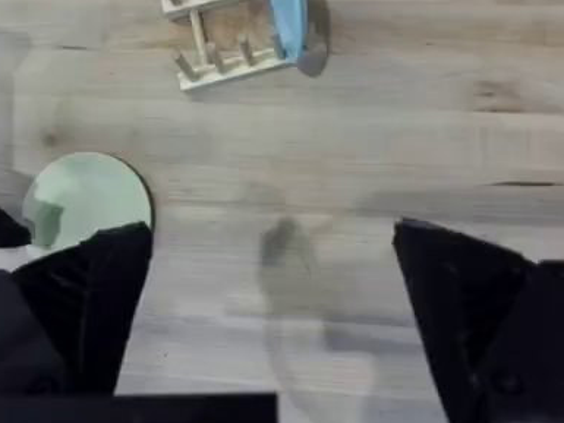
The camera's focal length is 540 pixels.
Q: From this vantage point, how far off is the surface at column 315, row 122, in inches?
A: 17.8 in
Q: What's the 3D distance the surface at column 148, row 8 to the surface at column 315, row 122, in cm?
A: 18.0 cm
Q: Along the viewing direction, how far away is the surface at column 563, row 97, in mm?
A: 438 mm
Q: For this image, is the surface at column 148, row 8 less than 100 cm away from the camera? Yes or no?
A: Yes
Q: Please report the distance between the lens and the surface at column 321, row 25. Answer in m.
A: 0.454 m
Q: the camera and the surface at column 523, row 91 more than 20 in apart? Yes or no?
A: No
